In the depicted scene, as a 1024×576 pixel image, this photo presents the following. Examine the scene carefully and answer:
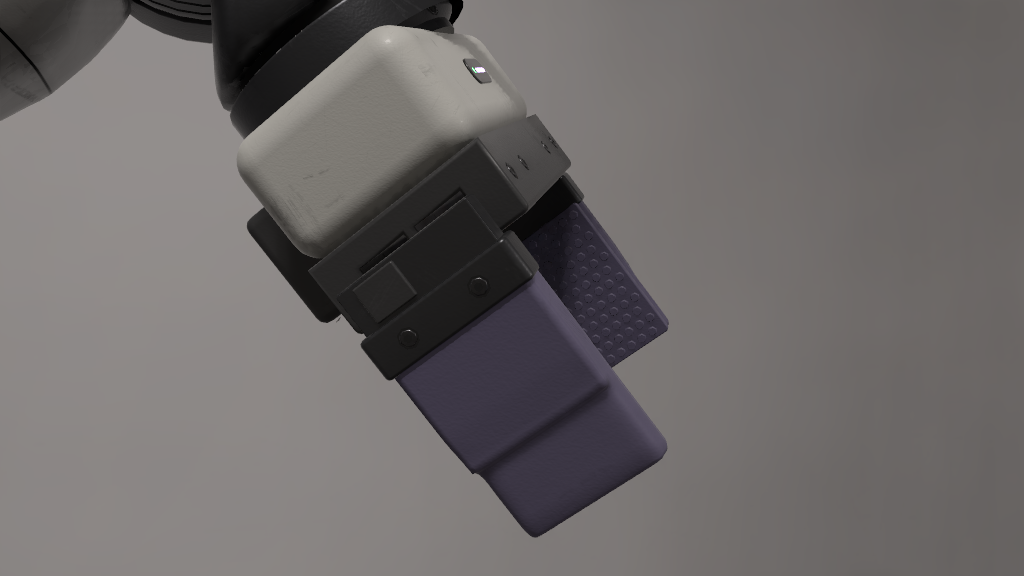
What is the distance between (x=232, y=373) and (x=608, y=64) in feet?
1.759

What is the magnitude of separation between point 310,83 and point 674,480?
37.48 inches

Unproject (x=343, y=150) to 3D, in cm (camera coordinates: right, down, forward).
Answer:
(-3.8, -3.1, 21.4)

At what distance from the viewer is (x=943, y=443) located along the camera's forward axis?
1.197 m

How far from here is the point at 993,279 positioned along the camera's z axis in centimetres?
121.9

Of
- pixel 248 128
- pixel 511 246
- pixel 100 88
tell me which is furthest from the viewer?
pixel 100 88

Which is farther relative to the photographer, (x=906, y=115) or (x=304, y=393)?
(x=906, y=115)

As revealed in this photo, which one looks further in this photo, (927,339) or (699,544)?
(927,339)

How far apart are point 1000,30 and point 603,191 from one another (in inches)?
23.31

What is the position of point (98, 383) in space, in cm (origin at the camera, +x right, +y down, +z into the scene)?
(-40.9, 9.4, 93.5)

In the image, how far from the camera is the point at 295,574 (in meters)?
0.984

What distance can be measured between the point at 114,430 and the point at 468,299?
0.842 metres

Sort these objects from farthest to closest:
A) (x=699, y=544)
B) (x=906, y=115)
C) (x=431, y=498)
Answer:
(x=906, y=115) > (x=699, y=544) > (x=431, y=498)

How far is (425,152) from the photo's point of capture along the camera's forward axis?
21.2 centimetres

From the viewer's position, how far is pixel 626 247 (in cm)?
108.4

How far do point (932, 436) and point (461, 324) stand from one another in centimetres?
114.1

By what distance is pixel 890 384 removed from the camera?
3.860 feet

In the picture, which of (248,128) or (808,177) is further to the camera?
(808,177)

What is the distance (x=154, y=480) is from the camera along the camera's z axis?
3.111ft

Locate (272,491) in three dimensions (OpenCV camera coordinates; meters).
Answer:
(-0.248, 0.211, 0.978)

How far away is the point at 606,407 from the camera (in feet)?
0.679

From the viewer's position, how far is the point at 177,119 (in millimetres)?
956

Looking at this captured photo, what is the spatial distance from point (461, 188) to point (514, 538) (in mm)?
887
